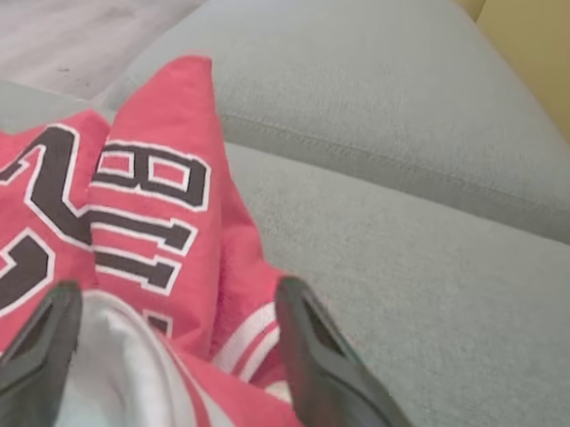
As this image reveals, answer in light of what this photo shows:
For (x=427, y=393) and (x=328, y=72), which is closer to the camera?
(x=427, y=393)

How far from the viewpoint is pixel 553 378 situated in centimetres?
24.1

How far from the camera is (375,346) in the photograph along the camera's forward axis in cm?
21.8

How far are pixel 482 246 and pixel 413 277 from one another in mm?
82

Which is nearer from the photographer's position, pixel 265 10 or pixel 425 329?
pixel 425 329

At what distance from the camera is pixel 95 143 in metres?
0.213

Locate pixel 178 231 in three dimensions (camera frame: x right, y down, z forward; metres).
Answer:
(-0.035, 0.006, 0.159)

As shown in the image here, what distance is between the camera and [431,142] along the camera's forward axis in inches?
20.96

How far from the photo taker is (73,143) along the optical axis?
0.686 feet

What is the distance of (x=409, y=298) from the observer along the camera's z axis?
254mm

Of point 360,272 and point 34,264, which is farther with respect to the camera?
point 360,272

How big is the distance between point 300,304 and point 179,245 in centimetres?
6.7

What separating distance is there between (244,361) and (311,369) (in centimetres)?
7.1

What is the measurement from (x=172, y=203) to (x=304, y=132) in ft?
1.182

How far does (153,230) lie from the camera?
0.160 meters

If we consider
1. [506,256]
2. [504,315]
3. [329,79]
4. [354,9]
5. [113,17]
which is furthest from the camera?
[113,17]

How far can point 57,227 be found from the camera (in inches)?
7.13

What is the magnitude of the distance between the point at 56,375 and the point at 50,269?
10.4 centimetres

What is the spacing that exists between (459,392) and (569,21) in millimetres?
838

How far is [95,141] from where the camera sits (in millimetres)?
214

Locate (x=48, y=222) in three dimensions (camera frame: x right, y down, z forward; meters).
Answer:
(-0.095, 0.003, 0.182)

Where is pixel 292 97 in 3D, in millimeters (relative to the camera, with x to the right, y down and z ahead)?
(6, -122, 535)

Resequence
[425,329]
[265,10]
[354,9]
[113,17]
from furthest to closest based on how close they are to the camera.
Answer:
[113,17] → [354,9] → [265,10] → [425,329]
